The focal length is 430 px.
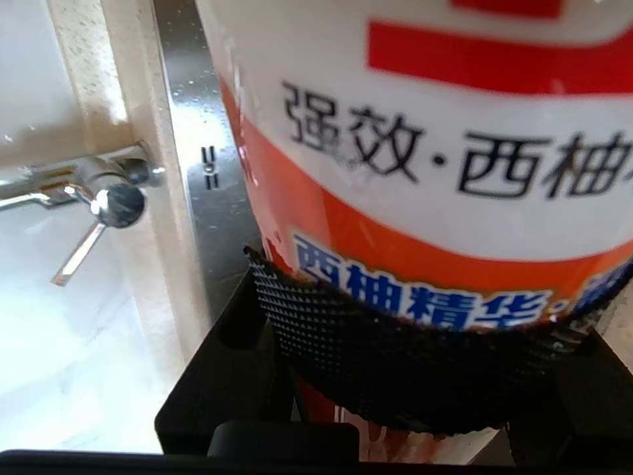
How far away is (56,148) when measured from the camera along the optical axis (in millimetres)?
460

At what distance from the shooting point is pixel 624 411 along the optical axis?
71mm

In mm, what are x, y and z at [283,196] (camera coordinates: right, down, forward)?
(-4, -6, 60)

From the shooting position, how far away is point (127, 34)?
0.43 metres

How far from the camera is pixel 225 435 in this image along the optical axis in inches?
2.70

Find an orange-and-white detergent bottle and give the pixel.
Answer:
[457, 164]

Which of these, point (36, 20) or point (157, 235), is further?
point (157, 235)

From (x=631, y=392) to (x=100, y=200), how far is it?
0.42m

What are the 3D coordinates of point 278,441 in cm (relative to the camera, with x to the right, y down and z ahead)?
(-0.6, 3.2, 6.7)

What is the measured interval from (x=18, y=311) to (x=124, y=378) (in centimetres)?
19.1

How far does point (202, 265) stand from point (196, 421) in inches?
18.14

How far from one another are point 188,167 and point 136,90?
0.09 meters

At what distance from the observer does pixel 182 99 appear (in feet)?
1.39

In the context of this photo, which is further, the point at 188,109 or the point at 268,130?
the point at 188,109

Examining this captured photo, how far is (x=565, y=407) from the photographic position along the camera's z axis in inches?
2.82

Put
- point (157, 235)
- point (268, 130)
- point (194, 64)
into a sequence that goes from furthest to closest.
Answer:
point (157, 235), point (194, 64), point (268, 130)

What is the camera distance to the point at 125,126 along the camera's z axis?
49.0 cm

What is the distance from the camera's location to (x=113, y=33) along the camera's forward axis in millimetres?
448
